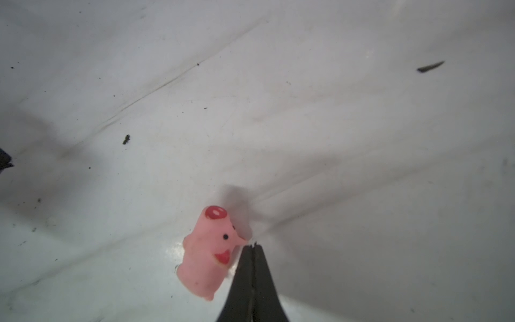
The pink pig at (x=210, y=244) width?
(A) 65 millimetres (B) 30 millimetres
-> B
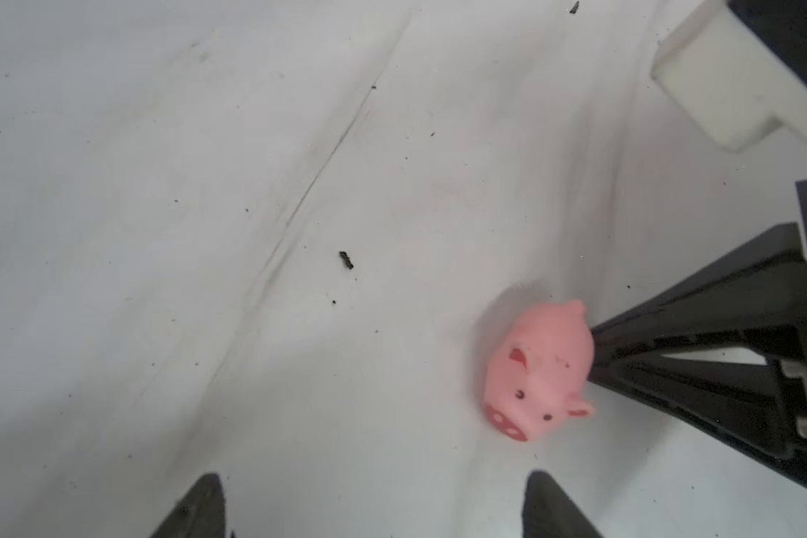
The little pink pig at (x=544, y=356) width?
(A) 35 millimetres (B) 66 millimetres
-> A
